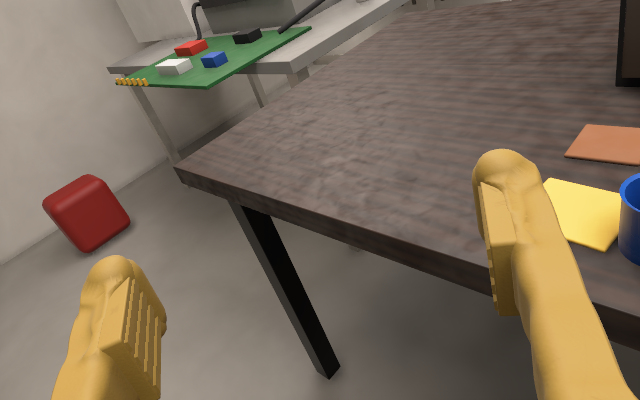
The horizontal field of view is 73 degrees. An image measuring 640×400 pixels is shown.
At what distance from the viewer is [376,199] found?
0.602m

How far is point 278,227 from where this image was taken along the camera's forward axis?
2.033 meters

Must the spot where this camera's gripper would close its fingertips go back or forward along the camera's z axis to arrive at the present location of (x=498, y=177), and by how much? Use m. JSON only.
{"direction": "back", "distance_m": 0.023}

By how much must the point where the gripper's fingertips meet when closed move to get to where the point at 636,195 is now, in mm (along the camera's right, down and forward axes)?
(300, -17, 273)

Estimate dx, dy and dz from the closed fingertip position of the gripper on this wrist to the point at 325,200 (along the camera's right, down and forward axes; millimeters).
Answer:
(12, -12, 505)

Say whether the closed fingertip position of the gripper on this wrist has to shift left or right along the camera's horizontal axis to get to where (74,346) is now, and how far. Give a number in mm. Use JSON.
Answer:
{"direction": "left", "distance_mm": 56}

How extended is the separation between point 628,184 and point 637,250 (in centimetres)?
5.9

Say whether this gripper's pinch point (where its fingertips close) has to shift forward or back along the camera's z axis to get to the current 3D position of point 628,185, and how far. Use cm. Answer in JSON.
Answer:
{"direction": "forward", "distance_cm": 26.0}

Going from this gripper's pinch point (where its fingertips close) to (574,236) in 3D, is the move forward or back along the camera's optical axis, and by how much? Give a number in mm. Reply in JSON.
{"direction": "forward", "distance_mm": 301}

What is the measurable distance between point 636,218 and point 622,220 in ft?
0.075

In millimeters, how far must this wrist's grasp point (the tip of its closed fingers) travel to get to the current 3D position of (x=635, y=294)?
368

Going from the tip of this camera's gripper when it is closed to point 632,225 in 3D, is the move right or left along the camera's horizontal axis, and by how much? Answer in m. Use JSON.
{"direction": "right", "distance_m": 0.275}

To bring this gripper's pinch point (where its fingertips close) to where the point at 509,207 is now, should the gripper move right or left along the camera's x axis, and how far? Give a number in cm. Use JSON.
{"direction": "right", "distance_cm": 4.8}

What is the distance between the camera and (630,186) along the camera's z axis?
1.307 feet

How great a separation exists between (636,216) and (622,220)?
2.4cm

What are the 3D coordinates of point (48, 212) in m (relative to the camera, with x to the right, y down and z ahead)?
(-1.400, 0.064, 2.247)

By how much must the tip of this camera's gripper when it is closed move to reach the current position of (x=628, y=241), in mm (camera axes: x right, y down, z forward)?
(281, 24, 257)

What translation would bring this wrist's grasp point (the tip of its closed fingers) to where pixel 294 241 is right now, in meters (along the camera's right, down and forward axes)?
(-0.108, 0.169, 1.772)

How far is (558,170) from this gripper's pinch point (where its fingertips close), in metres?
0.498

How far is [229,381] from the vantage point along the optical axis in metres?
1.406
